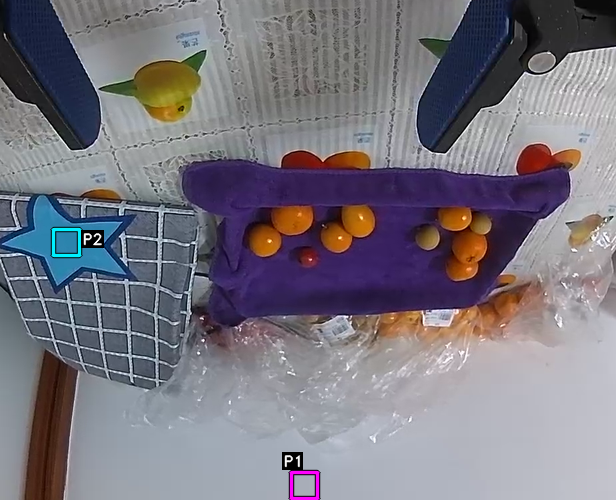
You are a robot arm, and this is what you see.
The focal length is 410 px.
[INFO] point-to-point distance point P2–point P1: 48.5 centimetres
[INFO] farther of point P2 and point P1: Point P1
